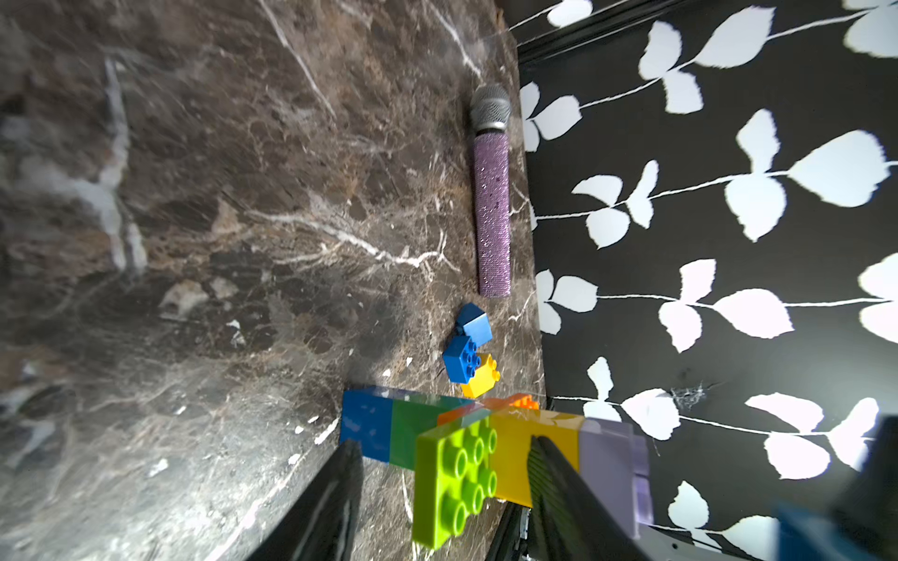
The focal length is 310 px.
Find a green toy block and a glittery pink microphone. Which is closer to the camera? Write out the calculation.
Green toy block: at (456, 480), depth: about 10.9 cm
Glittery pink microphone: at (491, 104), depth: about 36.8 cm
Comparison: 10.9 < 36.8
Closer: green toy block
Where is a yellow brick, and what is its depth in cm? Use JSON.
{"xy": [516, 423], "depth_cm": 12.6}
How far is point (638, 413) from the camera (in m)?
0.67
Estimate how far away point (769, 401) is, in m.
0.56
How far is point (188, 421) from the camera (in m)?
0.13
